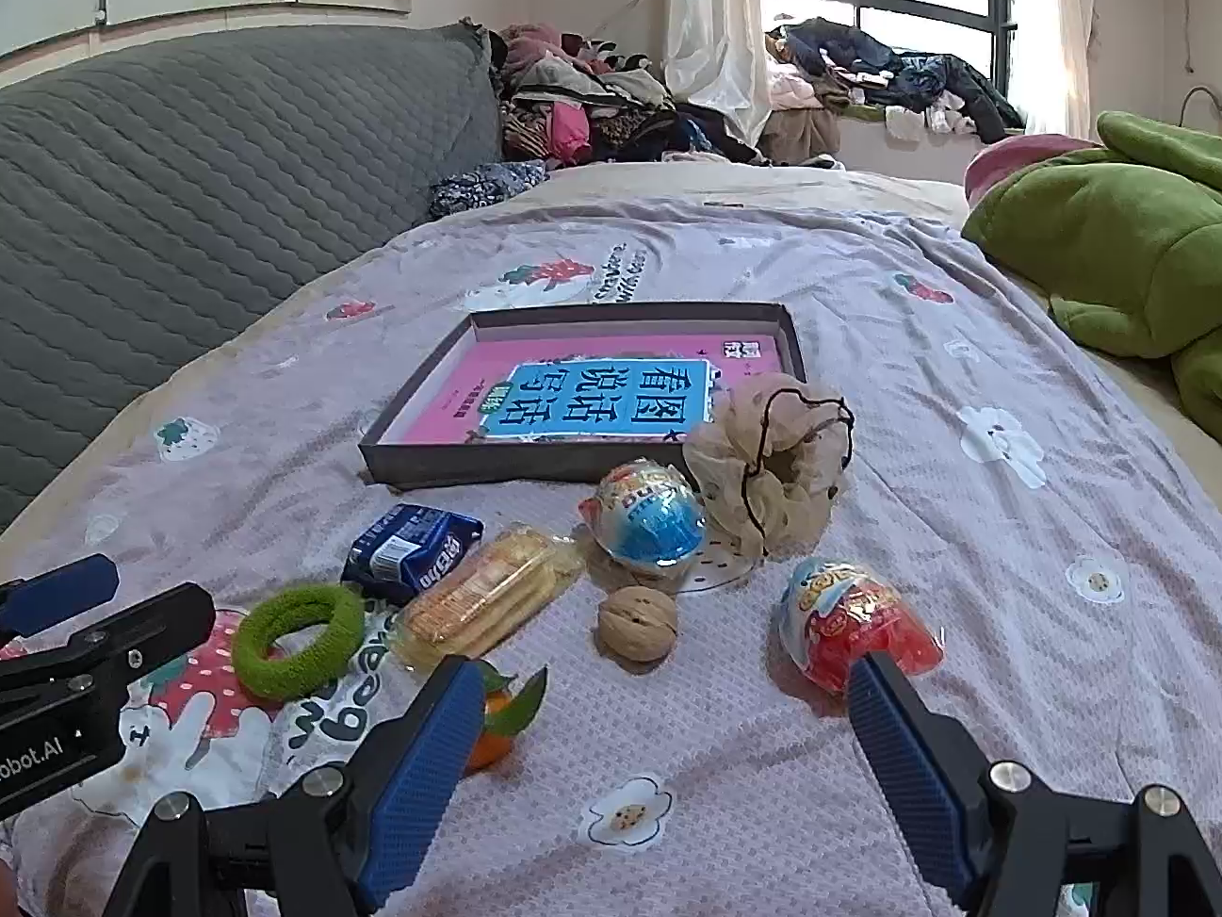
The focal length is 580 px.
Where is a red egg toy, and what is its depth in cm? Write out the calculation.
Position in the image: (854, 625)
Edges: (802, 675), (895, 591)
Apparent size = √((895 − 802)² + (675 − 591)²) = 125 px
Physical size ≈ 4.9 cm
Depth = focal length × physical size / apparent size = 580 × 4.9 / 125 = 22.7 cm
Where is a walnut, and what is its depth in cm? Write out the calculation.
Position in the image: (637, 620)
Edges: (596, 626), (677, 626)
Apparent size = 677 − 596 = 81 px
Physical size ≈ 3.4 cm
Depth = focal length × physical size / apparent size = 580 × 3.4 / 81 = 24.3 cm
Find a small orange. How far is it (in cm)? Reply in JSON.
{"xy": [499, 719], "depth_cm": 18.3}
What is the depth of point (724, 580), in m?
0.278
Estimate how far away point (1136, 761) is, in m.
0.174
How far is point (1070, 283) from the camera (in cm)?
56.6
